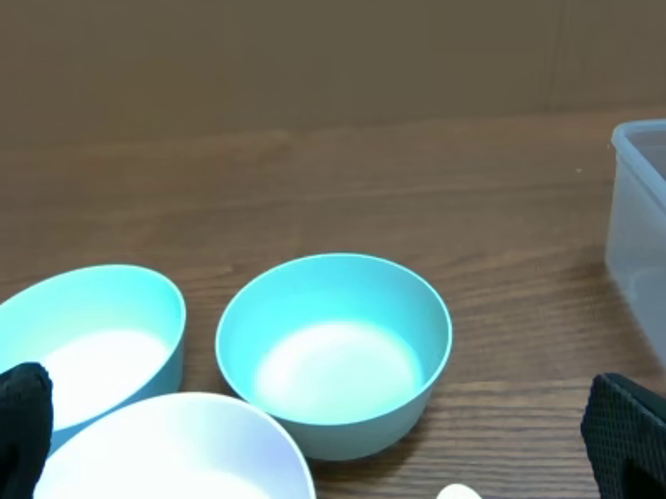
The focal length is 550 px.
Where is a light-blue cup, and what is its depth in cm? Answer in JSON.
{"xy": [333, 330], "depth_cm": 33.2}
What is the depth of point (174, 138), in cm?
62.0
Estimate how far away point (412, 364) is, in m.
0.30
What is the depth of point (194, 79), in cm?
58.7
